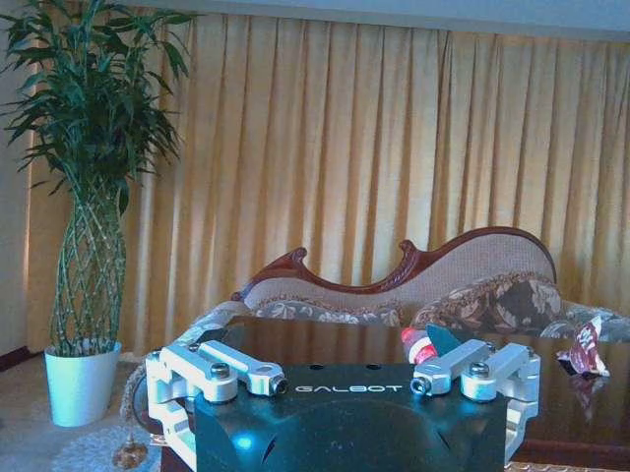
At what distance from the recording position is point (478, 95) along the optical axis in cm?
257.6

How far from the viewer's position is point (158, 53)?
2.49 m

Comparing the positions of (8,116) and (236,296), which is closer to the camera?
(236,296)

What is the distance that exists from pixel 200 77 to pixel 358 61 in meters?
1.04

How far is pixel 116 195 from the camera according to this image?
197.5 cm

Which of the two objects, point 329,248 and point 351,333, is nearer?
point 351,333

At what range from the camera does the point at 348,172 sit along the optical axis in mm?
2551

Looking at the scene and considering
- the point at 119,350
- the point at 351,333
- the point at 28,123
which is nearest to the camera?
the point at 351,333

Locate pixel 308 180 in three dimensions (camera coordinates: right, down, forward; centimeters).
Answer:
(-5.5, -39.3, 254.9)

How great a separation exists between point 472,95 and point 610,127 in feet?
3.14

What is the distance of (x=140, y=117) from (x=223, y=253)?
1.00 metres

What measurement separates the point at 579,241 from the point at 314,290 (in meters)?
1.91

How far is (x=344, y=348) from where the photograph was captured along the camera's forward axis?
2.295ft

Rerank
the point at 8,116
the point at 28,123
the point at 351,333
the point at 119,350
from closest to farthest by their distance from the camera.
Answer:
the point at 351,333 → the point at 28,123 → the point at 119,350 → the point at 8,116

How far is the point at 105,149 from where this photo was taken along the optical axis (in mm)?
1772

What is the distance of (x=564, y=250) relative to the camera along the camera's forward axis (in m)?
2.61

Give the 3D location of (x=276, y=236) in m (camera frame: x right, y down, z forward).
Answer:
(-0.269, -0.025, 2.560)

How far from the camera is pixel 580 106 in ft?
8.47

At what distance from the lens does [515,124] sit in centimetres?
258.4

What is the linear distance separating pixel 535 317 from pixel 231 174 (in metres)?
1.90

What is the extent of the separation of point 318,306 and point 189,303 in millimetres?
1122

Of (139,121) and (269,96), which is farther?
(269,96)

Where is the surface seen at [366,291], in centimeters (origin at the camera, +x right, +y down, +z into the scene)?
(26.0, 26.9, 203.5)
